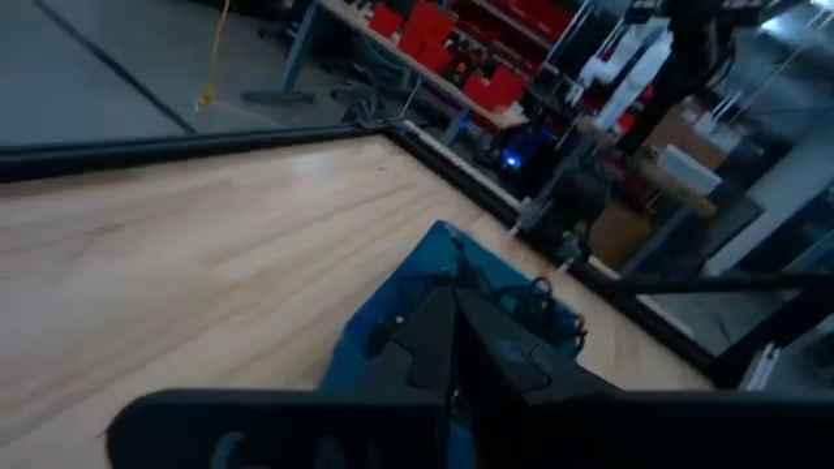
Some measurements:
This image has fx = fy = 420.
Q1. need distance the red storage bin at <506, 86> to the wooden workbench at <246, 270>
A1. 85.1 inches

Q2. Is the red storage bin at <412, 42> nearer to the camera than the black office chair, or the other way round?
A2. the red storage bin

